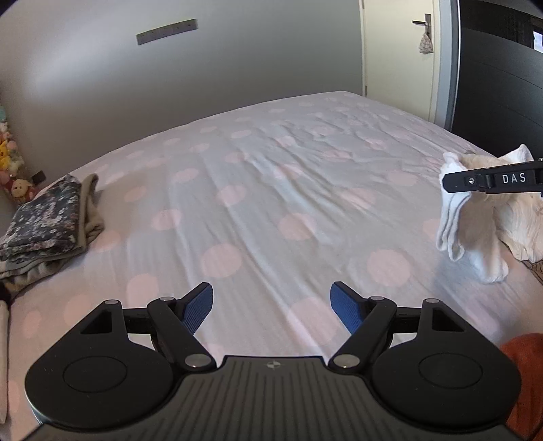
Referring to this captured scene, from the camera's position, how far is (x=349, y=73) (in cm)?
200.9

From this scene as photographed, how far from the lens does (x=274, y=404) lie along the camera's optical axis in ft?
0.15

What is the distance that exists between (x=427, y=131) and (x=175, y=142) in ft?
3.10

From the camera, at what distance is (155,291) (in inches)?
14.97

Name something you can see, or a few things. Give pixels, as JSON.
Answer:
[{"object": "orange-red sleeve", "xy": [524, 360]}]

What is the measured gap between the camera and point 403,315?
0.09 m

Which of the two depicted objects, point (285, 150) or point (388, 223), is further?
point (285, 150)

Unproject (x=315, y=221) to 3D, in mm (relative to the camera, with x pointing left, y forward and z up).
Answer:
(-80, 469, 11)

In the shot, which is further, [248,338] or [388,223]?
[388,223]

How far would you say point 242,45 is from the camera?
1.54 m

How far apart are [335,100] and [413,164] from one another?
674mm

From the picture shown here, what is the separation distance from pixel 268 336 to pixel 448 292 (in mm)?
282

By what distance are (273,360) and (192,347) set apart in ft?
0.08

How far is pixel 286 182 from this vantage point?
570mm

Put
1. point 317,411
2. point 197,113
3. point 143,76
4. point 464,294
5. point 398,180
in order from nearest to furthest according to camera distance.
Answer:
point 317,411
point 464,294
point 398,180
point 143,76
point 197,113

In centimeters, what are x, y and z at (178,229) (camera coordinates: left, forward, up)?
(19.2, 49.0, -0.4)

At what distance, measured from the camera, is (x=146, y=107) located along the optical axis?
1526 mm

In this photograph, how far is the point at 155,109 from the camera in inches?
61.55
